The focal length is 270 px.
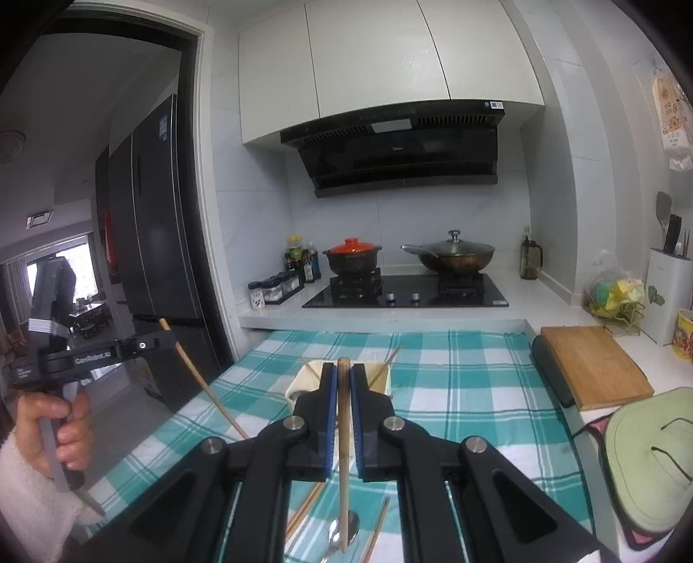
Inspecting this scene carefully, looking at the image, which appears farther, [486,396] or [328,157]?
[328,157]

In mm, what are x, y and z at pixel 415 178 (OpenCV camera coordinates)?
(329, -540, 1067)

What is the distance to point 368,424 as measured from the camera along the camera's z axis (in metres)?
0.08

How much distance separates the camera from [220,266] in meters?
0.90

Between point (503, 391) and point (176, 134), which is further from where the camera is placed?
point (176, 134)

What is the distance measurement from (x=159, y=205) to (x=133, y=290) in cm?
62.5

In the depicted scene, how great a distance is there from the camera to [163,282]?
3.446 ft

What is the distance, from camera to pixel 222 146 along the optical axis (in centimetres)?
85.6

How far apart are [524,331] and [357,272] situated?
660 mm

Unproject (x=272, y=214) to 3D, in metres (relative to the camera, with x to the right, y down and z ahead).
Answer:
(-0.336, -0.413, 1.221)

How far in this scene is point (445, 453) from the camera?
6.5cm

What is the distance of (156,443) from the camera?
0.41 m

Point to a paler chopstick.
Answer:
(343,433)

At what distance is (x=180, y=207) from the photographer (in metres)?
0.85

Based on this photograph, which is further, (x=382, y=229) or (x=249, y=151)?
(x=382, y=229)

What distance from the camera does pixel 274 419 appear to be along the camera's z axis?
0.50 meters

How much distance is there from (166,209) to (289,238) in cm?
64.0

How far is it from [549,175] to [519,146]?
1.088ft
